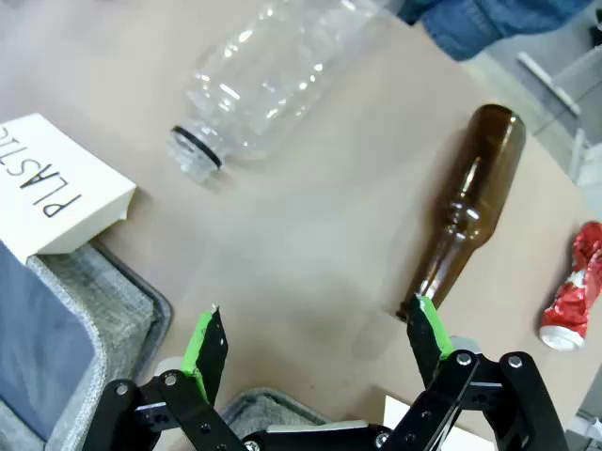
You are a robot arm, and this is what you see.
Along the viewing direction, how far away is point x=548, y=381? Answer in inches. 8.5
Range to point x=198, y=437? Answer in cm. 7.5
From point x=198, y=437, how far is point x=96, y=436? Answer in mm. 32
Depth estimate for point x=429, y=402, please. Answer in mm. 77
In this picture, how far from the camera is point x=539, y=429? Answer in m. 0.060
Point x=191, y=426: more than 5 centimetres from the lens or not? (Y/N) Y
